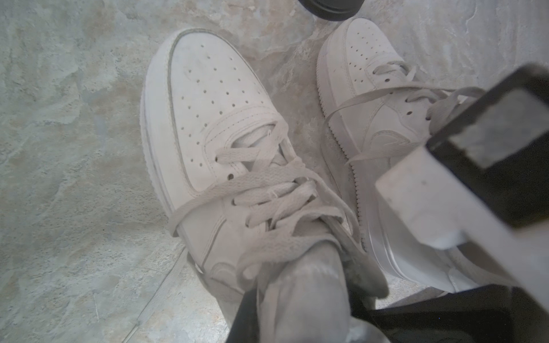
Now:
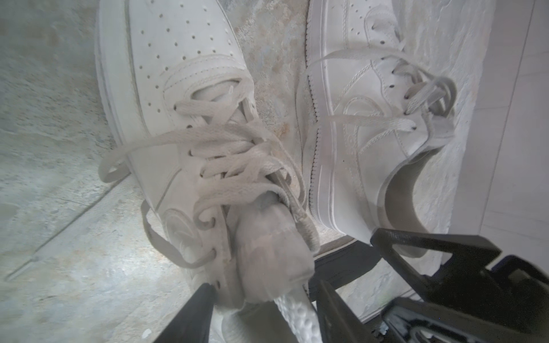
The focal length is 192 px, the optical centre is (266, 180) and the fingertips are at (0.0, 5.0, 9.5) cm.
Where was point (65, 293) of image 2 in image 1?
out of view
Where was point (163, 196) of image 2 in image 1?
[209, 250]
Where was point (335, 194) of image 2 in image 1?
[389, 235]
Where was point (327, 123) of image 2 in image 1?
[358, 163]
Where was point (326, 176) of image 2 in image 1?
[374, 216]
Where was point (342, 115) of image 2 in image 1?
[370, 152]
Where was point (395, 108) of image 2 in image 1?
[419, 131]
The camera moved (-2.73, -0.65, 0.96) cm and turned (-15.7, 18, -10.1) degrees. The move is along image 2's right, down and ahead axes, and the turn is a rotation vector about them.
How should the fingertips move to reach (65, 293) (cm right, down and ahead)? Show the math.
Match in image 1: out of view, so can't triangulate
Estimated depth ≈ 14.5 cm
Right of the camera ≈ -15.3 cm
Down from the camera ≈ 8.0 cm
From the fingertips = (right, down, depth) − fingertips = (-15.3, 8.0, 14.5) − (0.0, 5.0, 9.5) = (-15.3, 3.0, 5.0) cm
Between the fingers? no
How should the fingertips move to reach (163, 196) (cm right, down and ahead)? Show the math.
Match in image 1: (209, 250)
Lens distortion: small
With the camera's turn undone = (209, 250) rotated by (15.7, -18, 10.1) degrees = (131, 183)
Shift in x = 131 − 163 = -32 px
Pixels from centre = 131 − 266 = -135 px
Depth = (focal length × move right − pixels from centre × move ahead) ÷ shift = (192 × (-2.73) − (-135) × 0.96) ÷ (-32) = (-524.16 − (-129.6)) ÷ (-32) = -394.56 ÷ (-32) = 12.3 cm
Right of the camera = (x − centre x) × depth ÷ focal length = (163 − 266) × 12.3 ÷ 192 = -6.6 cm
Down from the camera = (y − centre y) × depth ÷ focal length = (196 − 180) × 12.3 ÷ 192 = 1.0 cm
From the fingertips = (right, down, depth) − fingertips = (-6.6, 1.0, 12.3) − (0.0, 5.0, 9.5) = (-6.6, -4.0, 2.8) cm
Between the fingers? no
